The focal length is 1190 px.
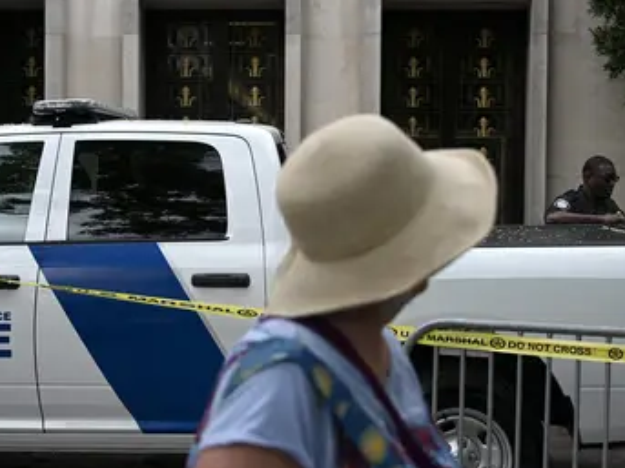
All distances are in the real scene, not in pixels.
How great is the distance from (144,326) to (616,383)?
2.21 m

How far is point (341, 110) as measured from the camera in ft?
49.8

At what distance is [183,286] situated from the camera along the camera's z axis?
580cm

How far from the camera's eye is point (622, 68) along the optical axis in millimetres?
13979

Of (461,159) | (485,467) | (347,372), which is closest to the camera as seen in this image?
(347,372)

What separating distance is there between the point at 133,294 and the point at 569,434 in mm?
2164

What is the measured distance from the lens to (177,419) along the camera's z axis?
5.80 meters

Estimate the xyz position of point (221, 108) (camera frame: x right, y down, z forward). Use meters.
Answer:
(-1.22, -1.68, 15.94)

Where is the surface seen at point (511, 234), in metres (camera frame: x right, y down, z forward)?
(1.09, 0.00, 6.61)

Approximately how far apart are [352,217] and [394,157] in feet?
0.33

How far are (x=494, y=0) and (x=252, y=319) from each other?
1038cm

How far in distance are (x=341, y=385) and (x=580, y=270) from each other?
4387 mm

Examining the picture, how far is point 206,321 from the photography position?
5789 millimetres

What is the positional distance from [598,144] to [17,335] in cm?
1075

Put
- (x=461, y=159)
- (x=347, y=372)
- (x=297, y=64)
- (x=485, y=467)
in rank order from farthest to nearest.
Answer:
(x=297, y=64)
(x=485, y=467)
(x=461, y=159)
(x=347, y=372)

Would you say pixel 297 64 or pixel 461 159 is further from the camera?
pixel 297 64

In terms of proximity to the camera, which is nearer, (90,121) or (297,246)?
(297,246)

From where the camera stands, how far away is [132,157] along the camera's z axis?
6.08m

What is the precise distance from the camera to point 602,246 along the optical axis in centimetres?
586

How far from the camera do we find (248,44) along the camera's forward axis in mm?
15935

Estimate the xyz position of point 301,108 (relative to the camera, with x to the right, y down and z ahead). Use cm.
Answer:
(-14, -159, 1506)

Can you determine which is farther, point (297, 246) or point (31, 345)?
point (31, 345)

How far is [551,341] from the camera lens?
5063 mm
